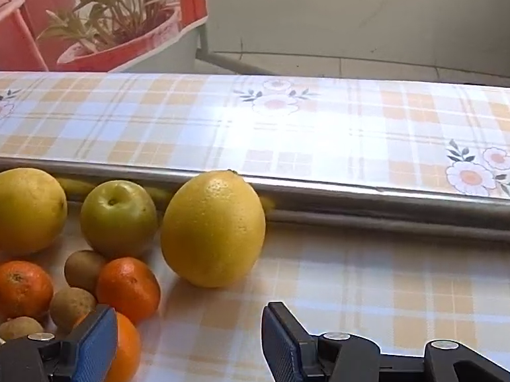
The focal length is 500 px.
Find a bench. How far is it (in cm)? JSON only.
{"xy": [455, 298], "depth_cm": 25.0}
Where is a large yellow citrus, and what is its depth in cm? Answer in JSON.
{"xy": [21, 209], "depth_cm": 28.5}
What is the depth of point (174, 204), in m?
0.265
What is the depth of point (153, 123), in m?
0.410
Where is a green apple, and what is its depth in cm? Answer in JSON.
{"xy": [118, 217], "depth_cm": 27.8}
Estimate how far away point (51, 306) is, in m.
0.263
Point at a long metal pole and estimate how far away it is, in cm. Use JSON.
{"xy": [345, 201], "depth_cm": 28.4}
